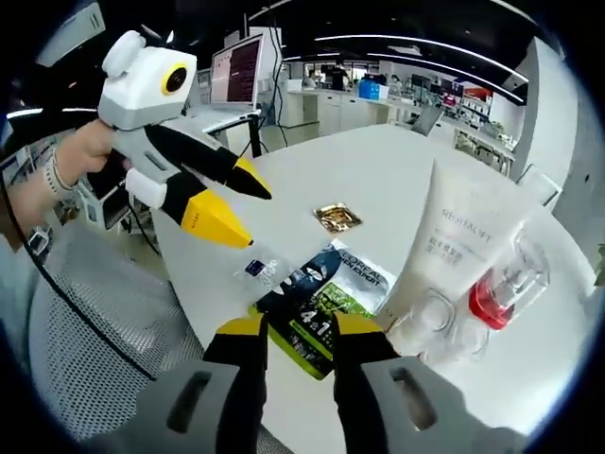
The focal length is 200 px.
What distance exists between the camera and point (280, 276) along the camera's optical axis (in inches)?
9.67

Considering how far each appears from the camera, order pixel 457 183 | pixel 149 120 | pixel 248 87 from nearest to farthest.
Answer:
1. pixel 457 183
2. pixel 149 120
3. pixel 248 87

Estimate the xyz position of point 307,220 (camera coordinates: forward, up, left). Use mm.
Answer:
(327, 10, -12)

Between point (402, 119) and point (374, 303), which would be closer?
point (374, 303)

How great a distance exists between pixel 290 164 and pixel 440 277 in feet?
1.51

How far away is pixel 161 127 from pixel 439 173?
0.662 ft

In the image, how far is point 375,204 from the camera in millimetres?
357

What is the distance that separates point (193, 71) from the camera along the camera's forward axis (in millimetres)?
106

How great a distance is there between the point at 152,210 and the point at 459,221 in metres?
0.52

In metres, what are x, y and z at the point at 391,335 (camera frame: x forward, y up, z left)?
(0.104, -0.069, -0.058)

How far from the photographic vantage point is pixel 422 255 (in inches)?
3.86

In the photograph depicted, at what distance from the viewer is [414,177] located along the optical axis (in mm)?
447

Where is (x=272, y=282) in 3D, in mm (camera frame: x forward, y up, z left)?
(239, -68, 34)

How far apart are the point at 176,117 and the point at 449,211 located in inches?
8.72

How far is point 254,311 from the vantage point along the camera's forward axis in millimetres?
208

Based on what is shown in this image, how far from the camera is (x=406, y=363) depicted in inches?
2.01

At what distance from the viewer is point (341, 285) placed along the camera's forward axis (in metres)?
0.23

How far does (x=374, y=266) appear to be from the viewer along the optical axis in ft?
0.82

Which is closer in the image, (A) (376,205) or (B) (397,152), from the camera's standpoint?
(A) (376,205)

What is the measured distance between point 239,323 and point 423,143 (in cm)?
94.0

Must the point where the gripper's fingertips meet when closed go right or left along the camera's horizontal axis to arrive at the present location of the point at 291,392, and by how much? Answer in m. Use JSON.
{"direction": "left", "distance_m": 0.020}

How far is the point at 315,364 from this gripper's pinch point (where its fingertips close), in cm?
8.6

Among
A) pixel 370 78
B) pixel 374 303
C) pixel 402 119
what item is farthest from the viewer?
pixel 370 78

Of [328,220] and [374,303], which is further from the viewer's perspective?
[328,220]

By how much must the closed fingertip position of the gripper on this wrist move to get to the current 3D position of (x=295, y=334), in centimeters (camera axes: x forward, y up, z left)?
(5.9, -5.6, 1.7)

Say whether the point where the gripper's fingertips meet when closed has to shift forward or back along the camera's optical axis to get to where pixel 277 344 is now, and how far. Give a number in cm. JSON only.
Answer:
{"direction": "forward", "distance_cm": 5.2}

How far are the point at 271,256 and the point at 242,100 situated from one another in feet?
1.54
